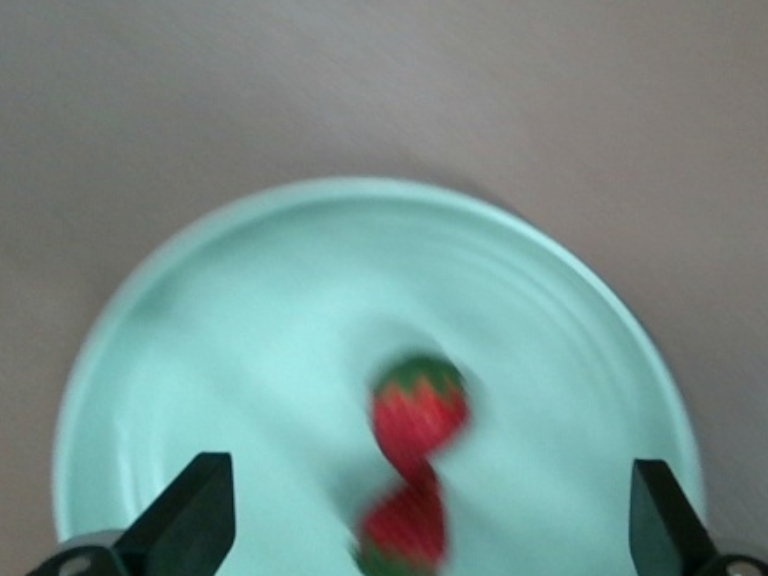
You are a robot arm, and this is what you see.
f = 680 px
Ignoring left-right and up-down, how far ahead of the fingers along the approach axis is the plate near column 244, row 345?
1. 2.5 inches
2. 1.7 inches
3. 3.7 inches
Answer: 1. 2.5 inches
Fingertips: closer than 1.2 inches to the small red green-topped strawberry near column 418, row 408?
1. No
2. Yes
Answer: 1. No
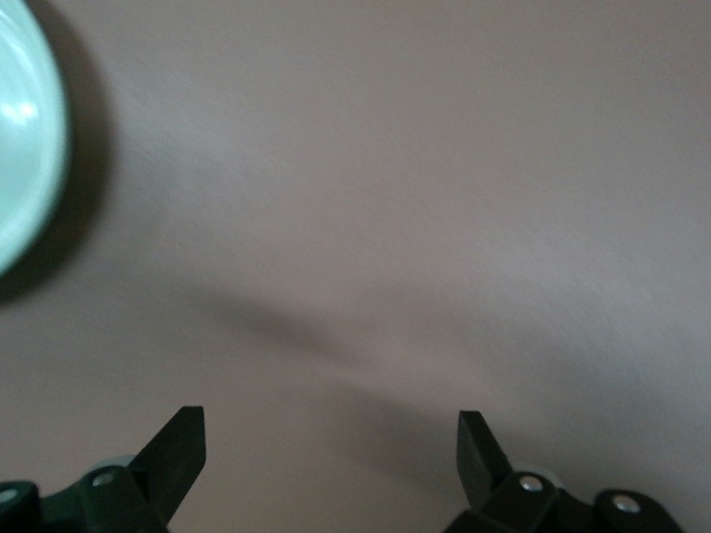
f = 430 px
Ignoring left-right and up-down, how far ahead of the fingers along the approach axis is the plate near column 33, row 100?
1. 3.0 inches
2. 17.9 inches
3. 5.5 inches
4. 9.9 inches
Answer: 1. 3.0 inches
